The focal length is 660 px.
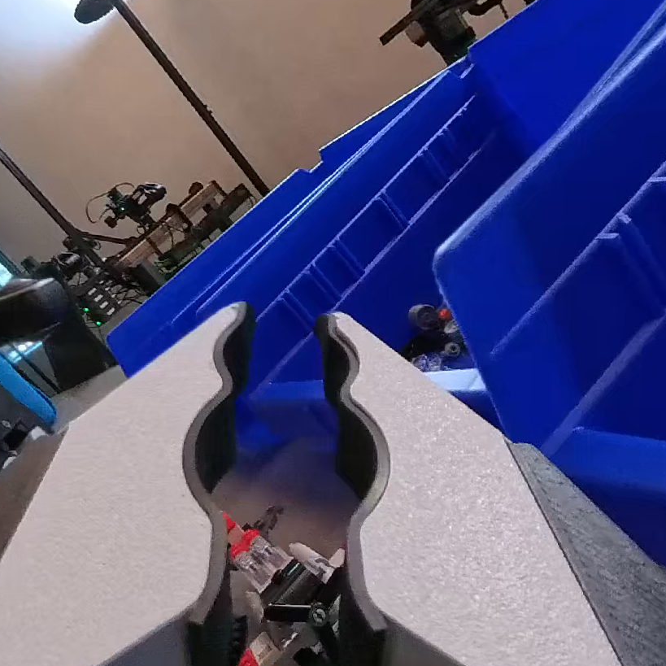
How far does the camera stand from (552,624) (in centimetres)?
7.1

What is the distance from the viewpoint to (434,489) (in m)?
0.088

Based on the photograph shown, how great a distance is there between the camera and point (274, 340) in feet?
1.159

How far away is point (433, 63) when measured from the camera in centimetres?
295.0

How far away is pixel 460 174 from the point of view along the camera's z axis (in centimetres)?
43.0

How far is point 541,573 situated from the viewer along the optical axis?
7.7cm

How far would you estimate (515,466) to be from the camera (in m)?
0.094

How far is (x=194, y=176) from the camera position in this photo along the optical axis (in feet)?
13.151

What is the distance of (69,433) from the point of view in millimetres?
93
